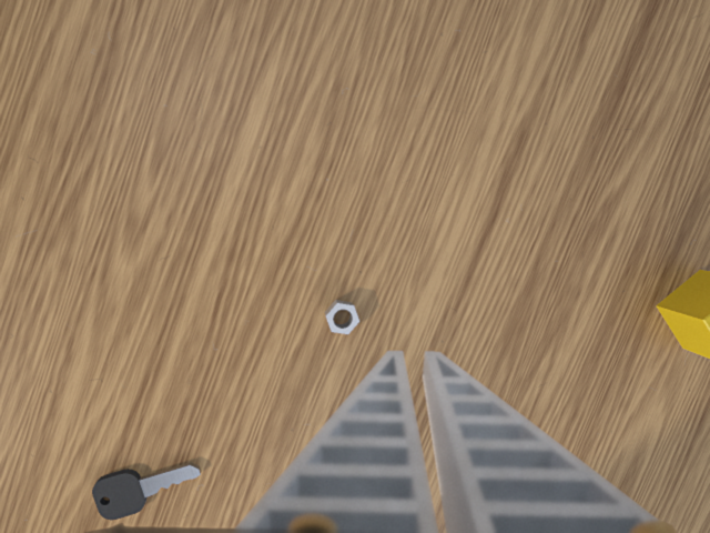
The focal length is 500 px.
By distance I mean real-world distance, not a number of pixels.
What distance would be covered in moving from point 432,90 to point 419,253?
0.230ft

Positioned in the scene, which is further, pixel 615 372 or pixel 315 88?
pixel 615 372

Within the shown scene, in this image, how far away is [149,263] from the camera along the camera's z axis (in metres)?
0.206

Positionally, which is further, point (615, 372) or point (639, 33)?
point (615, 372)

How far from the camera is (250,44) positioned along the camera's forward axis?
0.200 metres

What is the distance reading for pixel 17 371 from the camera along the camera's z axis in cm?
20.4

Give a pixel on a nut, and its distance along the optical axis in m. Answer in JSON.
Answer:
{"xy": [346, 325], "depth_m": 0.218}

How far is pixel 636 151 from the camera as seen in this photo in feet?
0.765

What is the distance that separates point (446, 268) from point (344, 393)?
0.073m

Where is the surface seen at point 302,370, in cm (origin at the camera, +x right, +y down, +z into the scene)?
(-2.3, 4.6, 22.3)

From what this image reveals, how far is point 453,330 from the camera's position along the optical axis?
9.12 inches

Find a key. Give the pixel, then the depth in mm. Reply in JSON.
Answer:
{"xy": [135, 489], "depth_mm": 215}

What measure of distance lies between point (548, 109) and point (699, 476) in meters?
0.210

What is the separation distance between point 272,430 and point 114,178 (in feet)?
0.412

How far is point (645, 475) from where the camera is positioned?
0.261 meters

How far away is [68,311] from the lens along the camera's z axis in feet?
0.668

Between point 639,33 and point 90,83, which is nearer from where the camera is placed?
point 90,83

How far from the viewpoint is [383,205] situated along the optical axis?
0.218 meters

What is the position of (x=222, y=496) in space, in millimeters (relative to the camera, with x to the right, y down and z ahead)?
(-60, 103, 226)
